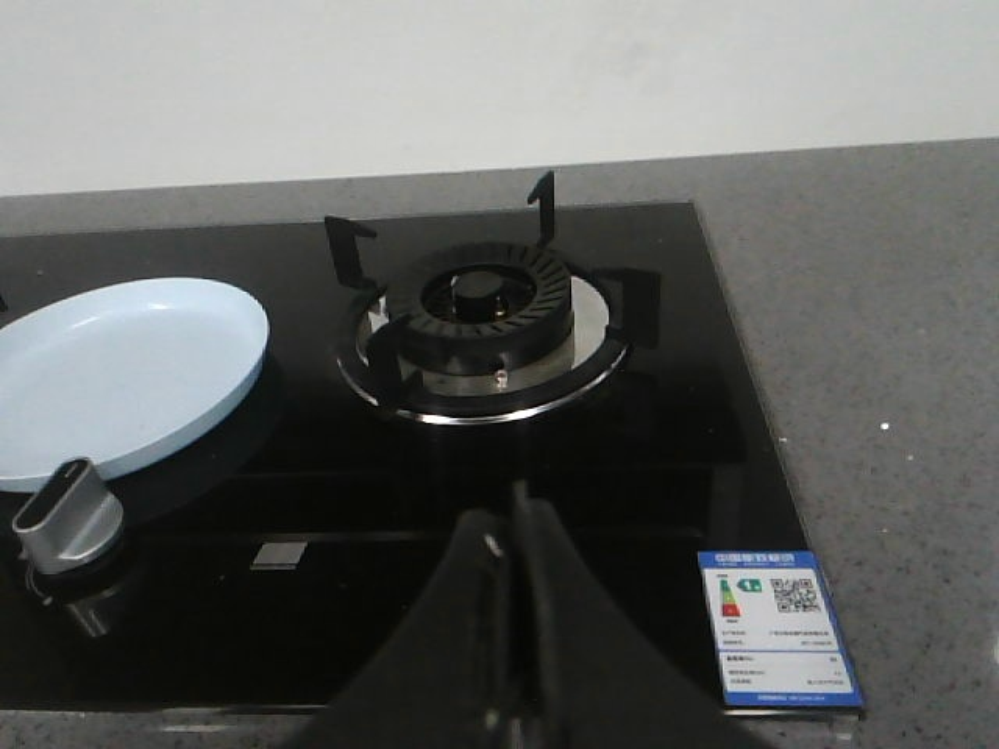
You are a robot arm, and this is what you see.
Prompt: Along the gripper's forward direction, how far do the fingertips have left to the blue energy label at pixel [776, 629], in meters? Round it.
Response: 0.14 m

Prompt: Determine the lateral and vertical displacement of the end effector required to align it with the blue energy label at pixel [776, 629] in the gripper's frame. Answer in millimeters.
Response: Right 101 mm, then down 125 mm

